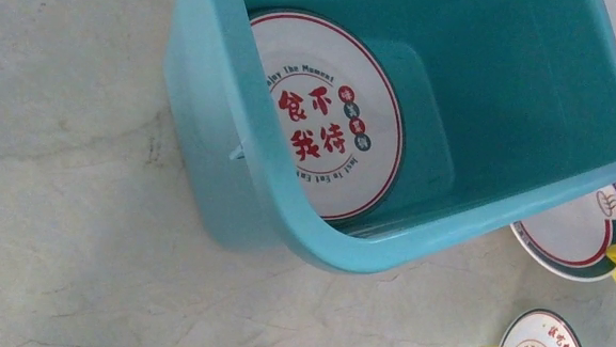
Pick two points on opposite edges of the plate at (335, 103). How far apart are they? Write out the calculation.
Actual size ≈ 17.1 cm
Edge pixels: (306, 13), (370, 209)
Size in the image = √((370 - 306)² + (209 - 13)²) = 206 px
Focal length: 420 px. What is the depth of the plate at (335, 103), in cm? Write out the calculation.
Depth = focal length · actual size / size in the image = 420 · 17.1 / 206 = 34.9 cm
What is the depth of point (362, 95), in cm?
37.3
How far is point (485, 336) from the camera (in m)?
0.458
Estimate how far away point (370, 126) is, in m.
0.373
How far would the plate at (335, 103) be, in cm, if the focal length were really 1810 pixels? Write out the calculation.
Depth = focal length · actual size / size in the image = 1810 · 17.1 / 206 = 150.2 cm
